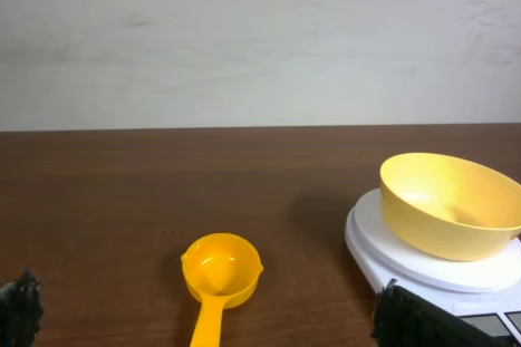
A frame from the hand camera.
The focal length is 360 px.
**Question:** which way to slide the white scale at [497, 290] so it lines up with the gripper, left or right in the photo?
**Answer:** left

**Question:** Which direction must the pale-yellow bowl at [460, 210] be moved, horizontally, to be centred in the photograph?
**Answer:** left

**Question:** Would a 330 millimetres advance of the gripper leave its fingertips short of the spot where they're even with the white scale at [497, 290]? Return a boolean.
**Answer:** false

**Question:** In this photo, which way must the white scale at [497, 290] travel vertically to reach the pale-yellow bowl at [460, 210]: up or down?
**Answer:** up

